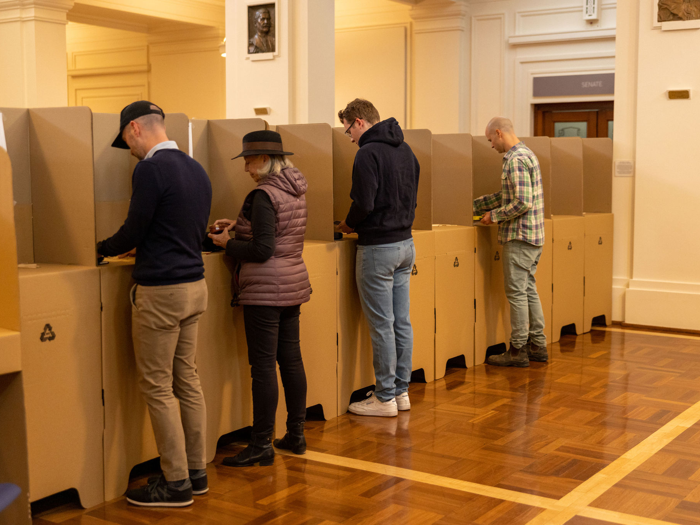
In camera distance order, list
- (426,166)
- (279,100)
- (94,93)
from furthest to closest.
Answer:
(94,93)
(279,100)
(426,166)

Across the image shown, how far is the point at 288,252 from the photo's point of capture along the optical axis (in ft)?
10.9

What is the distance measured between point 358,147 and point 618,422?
6.17 feet

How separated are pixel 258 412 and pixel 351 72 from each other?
850 cm

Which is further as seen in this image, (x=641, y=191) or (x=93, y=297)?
(x=641, y=191)

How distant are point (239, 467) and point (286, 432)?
36 cm

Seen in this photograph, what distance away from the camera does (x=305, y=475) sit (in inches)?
127

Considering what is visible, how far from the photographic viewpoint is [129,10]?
32.3 ft

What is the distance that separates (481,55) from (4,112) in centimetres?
816

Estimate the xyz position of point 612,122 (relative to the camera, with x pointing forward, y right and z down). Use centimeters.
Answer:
(992, 323, -173)

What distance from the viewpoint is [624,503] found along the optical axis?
2.92 meters

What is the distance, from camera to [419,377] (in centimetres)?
478

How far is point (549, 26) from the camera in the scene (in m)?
9.79

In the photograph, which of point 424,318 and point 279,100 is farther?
point 279,100

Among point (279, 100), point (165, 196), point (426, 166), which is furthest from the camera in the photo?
point (279, 100)

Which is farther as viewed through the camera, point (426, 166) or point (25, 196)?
point (426, 166)

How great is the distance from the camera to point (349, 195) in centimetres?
423

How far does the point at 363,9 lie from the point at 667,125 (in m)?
5.76

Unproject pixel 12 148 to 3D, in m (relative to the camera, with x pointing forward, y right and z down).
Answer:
(3.01, -1.24, -0.42)

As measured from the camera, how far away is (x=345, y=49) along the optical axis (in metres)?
11.2

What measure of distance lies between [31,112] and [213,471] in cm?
156

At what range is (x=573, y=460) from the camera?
3.38m

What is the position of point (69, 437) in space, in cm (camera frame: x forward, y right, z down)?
(288, -99, 62)
